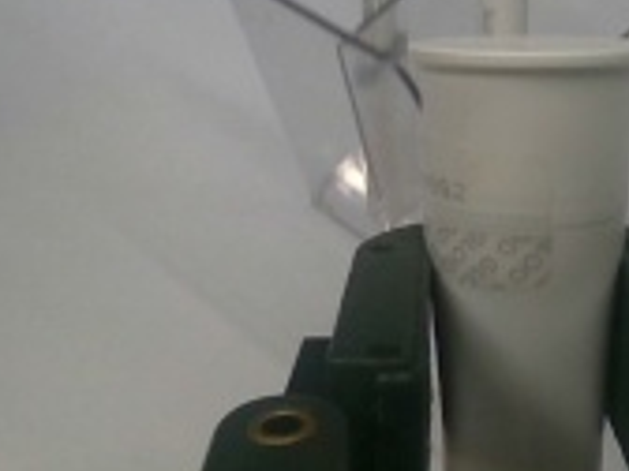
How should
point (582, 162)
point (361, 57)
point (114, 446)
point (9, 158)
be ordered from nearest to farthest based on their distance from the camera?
point (582, 162), point (361, 57), point (114, 446), point (9, 158)

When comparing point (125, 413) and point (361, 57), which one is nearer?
point (361, 57)

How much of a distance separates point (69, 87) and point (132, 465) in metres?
0.158

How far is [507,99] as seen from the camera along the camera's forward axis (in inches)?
2.75

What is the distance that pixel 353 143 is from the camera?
0.213 m

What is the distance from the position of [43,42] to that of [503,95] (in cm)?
31.1

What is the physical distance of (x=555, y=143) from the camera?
7.0 cm

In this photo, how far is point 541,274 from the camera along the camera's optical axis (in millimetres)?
74

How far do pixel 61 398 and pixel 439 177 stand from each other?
20.8cm

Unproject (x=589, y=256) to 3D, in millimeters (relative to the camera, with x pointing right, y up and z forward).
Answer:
(26, -2, 73)

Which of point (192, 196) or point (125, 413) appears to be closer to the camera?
point (125, 413)

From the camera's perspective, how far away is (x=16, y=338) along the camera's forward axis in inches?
10.75

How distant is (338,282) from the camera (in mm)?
259

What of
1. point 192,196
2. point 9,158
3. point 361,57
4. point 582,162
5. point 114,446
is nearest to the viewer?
point 582,162

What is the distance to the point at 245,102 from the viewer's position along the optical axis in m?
0.309

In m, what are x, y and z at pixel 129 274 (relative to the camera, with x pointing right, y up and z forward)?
(-0.059, -0.013, 0.277)

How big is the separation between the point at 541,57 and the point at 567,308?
0.024 meters

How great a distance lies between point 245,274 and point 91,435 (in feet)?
0.215

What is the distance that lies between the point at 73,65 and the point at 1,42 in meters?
0.037

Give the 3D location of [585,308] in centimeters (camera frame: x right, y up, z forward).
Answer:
(2.6, -0.7, 7.6)

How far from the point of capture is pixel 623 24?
0.626 feet

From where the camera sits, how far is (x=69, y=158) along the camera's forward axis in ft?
1.019
